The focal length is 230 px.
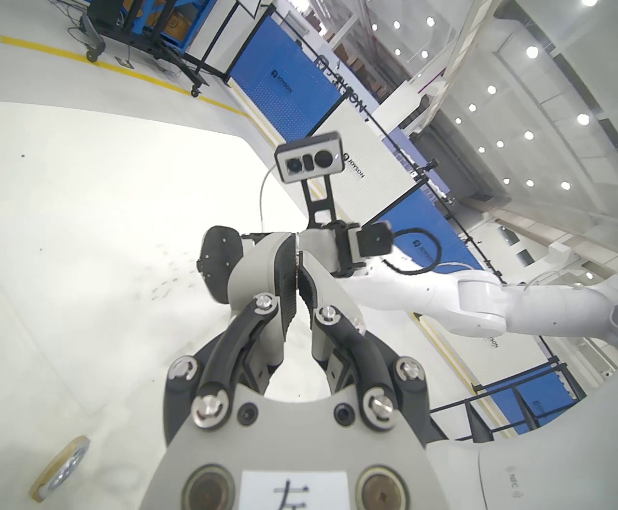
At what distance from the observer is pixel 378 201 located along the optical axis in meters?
3.040

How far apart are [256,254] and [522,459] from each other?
0.438 meters

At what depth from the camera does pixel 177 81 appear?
2.217 metres

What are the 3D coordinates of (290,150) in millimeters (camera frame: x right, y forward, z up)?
(-10, 222, 100)

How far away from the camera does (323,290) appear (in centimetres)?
10.4

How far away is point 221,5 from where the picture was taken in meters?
2.323

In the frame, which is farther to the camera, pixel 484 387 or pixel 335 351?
pixel 484 387

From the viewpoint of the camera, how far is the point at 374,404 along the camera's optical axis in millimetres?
60

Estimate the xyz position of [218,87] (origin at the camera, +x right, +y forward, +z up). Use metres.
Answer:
(-1.082, 2.943, 2.207)

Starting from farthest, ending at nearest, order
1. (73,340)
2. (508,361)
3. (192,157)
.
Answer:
(508,361), (192,157), (73,340)

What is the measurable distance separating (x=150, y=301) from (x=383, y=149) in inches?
121.95

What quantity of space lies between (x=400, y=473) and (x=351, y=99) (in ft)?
11.661

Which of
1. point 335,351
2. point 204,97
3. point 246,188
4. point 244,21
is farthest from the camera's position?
point 244,21

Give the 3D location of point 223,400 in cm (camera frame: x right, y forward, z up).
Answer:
(-2.1, 6.0, -3.9)

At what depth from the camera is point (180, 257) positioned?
32.5 cm

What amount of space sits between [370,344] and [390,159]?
3.168m

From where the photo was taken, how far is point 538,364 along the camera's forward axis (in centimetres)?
285.6

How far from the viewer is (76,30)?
4.788 feet

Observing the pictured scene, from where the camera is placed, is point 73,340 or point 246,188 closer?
point 73,340

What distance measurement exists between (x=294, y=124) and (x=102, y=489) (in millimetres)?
3597

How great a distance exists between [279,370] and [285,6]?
4.469m

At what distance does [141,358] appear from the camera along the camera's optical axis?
22.7cm

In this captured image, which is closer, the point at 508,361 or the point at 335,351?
the point at 335,351
